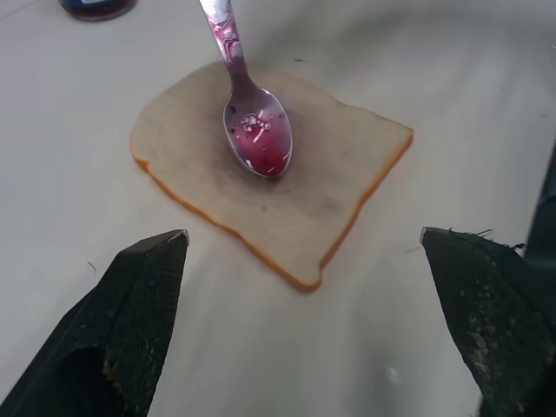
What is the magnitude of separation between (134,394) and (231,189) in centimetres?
11.4

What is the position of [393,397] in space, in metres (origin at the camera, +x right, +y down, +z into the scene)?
(0.042, 0.067, 0.123)

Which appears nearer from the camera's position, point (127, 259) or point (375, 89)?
point (127, 259)

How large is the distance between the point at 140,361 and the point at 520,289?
75 mm

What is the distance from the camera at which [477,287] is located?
0.075 m

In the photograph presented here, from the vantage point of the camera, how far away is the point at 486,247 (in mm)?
76

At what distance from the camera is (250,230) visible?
15.8 centimetres

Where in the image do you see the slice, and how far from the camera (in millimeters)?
(287, 191), 168 millimeters

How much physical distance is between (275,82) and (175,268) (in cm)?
15.6

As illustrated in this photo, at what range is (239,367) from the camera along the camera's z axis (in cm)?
12.9

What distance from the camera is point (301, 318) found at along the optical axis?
5.49 inches

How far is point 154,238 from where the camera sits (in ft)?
0.299

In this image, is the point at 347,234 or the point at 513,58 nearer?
the point at 347,234

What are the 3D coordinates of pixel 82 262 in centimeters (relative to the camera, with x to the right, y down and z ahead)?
(-8.8, 2.3, 15.4)

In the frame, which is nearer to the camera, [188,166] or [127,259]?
[127,259]

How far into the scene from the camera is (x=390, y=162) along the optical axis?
0.177 metres

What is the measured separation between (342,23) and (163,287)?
244 millimetres

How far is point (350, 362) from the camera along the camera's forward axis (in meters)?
0.130
